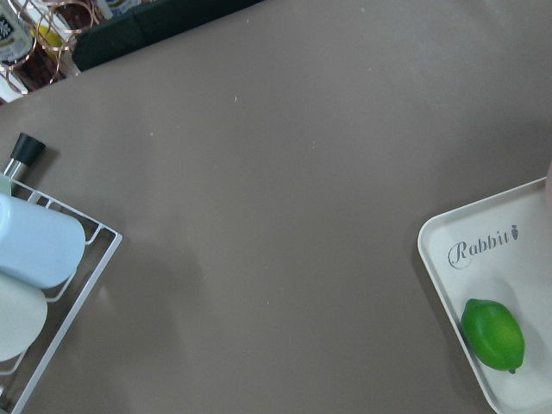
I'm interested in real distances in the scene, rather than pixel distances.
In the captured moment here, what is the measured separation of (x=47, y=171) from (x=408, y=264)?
1.538ft

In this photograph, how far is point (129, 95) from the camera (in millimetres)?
549

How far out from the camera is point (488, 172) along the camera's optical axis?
1.555 feet

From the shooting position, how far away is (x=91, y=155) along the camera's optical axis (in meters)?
0.527

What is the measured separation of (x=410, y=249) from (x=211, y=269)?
23.0 centimetres

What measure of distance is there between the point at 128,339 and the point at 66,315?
8.1 cm

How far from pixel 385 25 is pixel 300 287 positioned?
0.373 meters

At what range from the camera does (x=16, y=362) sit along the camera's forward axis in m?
0.450

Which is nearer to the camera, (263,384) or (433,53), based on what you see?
(263,384)

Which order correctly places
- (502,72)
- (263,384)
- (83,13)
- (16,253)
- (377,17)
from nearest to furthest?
(16,253), (263,384), (502,72), (377,17), (83,13)

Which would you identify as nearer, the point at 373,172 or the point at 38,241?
the point at 38,241

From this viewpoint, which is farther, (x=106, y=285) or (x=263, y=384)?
(x=106, y=285)

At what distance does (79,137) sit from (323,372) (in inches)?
16.80

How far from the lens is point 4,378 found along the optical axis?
44.9 centimetres

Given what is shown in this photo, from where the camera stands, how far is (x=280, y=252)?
46.7 centimetres

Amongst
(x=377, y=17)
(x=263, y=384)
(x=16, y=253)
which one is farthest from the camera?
(x=377, y=17)

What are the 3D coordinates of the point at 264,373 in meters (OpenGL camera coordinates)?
(-0.013, -0.175, -0.429)

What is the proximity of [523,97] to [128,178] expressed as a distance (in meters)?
0.506

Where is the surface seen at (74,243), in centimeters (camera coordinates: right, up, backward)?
(-19.6, -3.3, -38.9)

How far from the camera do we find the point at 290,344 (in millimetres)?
436

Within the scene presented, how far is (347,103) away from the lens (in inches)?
20.38

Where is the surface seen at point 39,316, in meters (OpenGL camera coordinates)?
(-0.226, -0.102, -0.381)

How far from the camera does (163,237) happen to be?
0.485 metres
